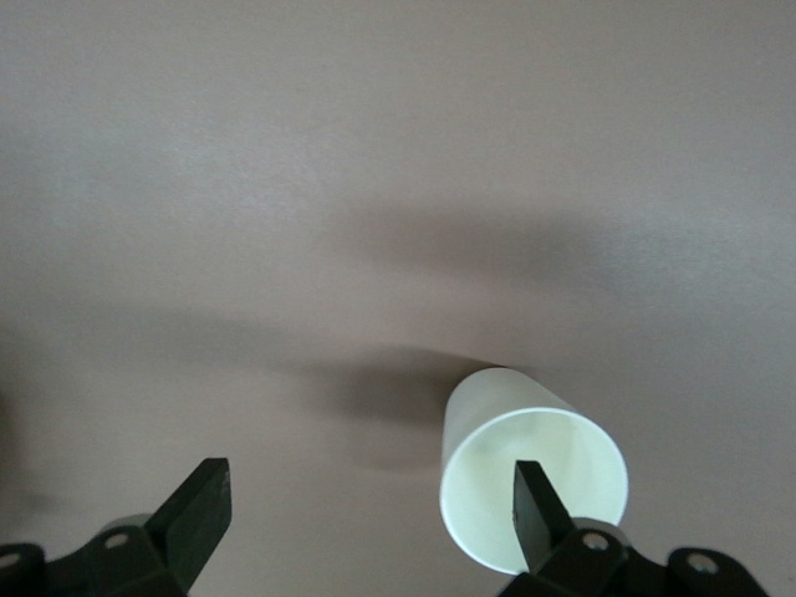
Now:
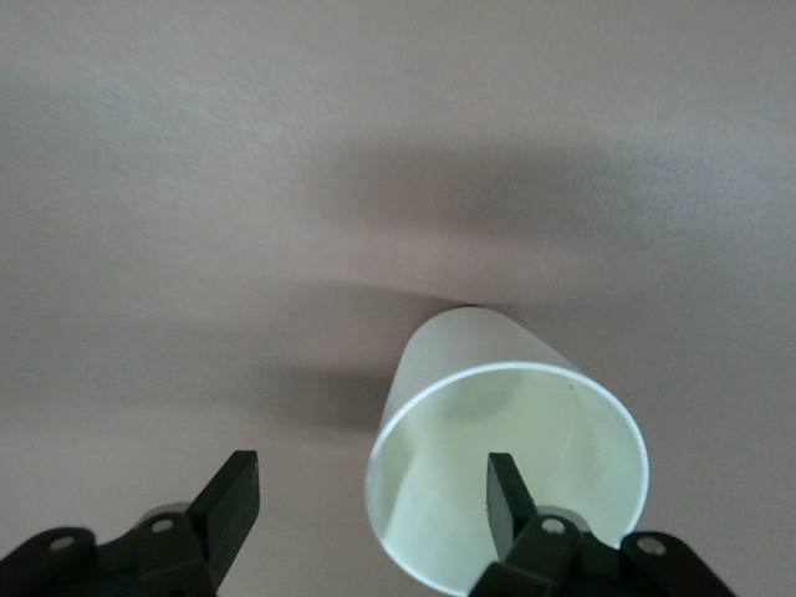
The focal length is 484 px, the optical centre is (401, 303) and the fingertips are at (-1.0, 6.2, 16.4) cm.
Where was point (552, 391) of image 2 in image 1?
[561, 431]
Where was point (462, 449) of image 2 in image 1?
[492, 474]
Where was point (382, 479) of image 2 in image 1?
[447, 500]
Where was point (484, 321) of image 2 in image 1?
[507, 378]
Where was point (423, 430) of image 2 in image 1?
[464, 462]
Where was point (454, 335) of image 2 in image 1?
[488, 389]
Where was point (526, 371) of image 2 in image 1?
[543, 414]
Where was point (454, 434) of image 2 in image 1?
[486, 463]
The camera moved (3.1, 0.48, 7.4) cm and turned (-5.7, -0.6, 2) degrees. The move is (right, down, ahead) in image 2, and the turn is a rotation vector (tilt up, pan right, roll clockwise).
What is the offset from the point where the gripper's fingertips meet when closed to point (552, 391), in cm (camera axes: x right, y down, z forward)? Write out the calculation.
In image 1: (561, 431)
Lens distortion: small
With the camera's turn undone = (561, 431) rotated by (5.7, 0.6, -2) degrees = (567, 375)
Parallax in y = 375 - 391 = -16 px
Pixels from centre = 375 - 303 = 72 px
Depth = (focal length * move down - pixels from centre * move ahead) / parallax = (484 * 0.48 - 72 * 7.4) / (-16) = (232.32 - 532.8) / (-16) = -300.48 / (-16) = 18.8 cm
Right of the camera = (x - centre x) * depth / focal length = (552 - 401) * 18.8 / 484 = 5.9 cm
Down from the camera = (y - centre y) * depth / focal length = (391 - 303) * 18.8 / 484 = 3.4 cm
Offset = (right, down, depth) - fingertips = (5.9, 3.4, 18.8) - (-1.0, 6.2, 16.4) = (6.9, -2.8, 2.4) cm
Between the fingers? no
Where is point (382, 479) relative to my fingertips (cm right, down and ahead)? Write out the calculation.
In image 1: (447, 500)
Lens distortion: small
With the camera's turn undone = (447, 500) rotated by (5.7, 0.6, -2) degrees = (456, 444)
Parallax in x = 456 - 382 = 74 px
Pixels from centre = 456 - 401 = 55 px
Depth = (focal length * move right - pixels from centre * move ahead) / parallax = (484 * 3.1 - 55 * 7.4) / 74 = (1500.4 - 407) / 74 = 1093.4 / 74 = 14.8 cm
Right of the camera = (x - centre x) * depth / focal length = (382 - 401) * 14.8 / 484 = -0.6 cm
Down from the camera = (y - centre y) * depth / focal length = (479 - 303) * 14.8 / 484 = 5.4 cm
Offset = (right, down, depth) - fingertips = (-0.6, 5.4, 14.8) - (-1.0, 6.2, 16.4) = (0.4, -0.8, -1.6) cm
Between the fingers? yes
